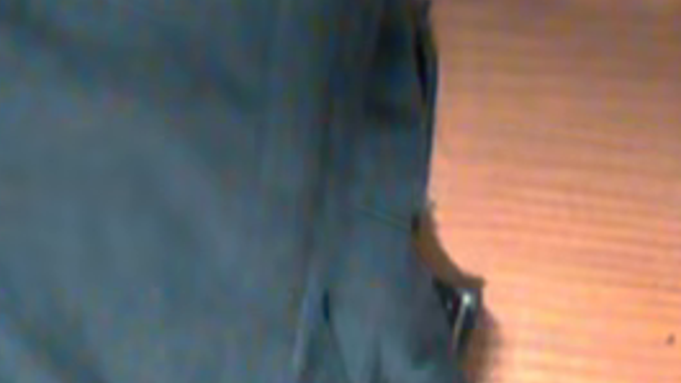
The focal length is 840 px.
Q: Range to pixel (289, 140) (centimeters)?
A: About 17.0 cm from the camera.
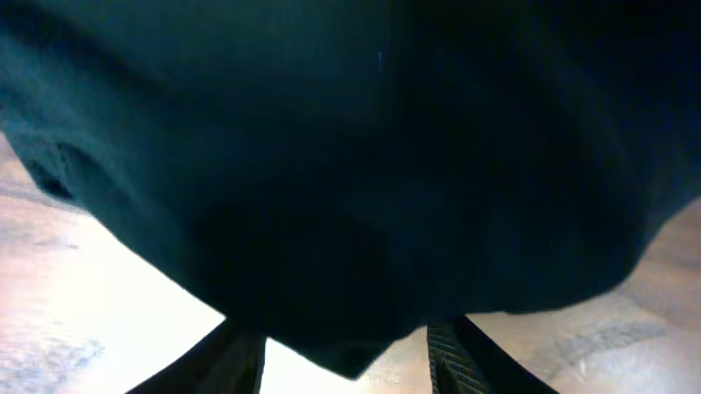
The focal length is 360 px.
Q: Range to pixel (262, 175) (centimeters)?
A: About 8.8 cm from the camera.
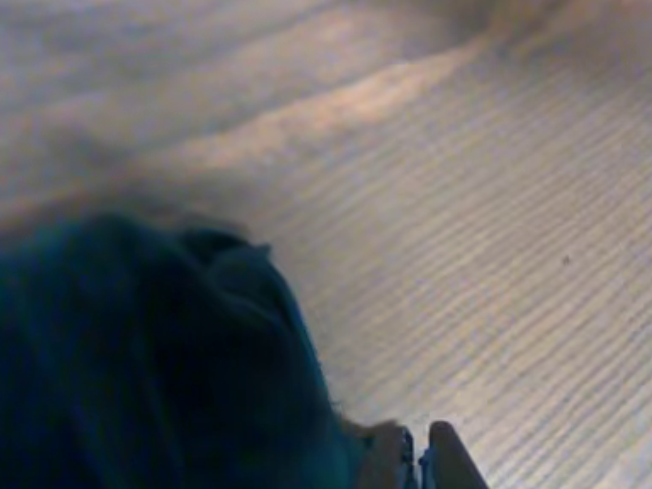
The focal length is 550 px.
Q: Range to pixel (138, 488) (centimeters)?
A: About 14.6 cm from the camera.
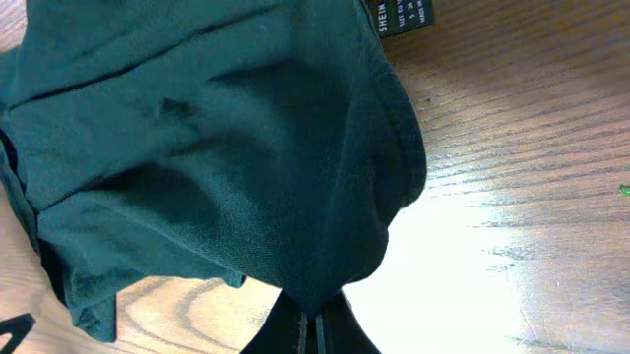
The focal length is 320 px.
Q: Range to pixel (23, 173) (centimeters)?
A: About 34.6 cm from the camera.
